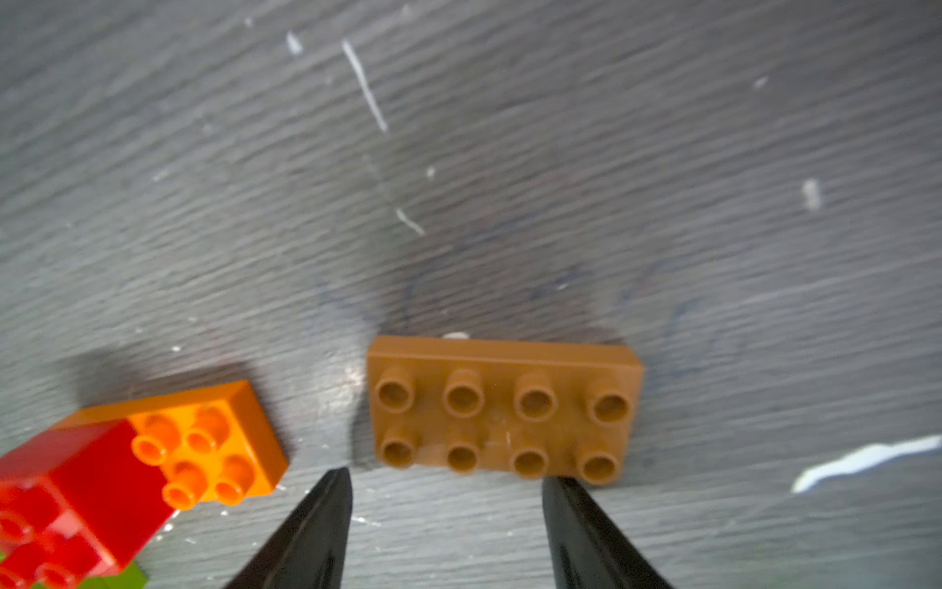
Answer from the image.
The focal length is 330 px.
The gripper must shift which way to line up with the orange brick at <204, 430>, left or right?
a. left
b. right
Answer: a.
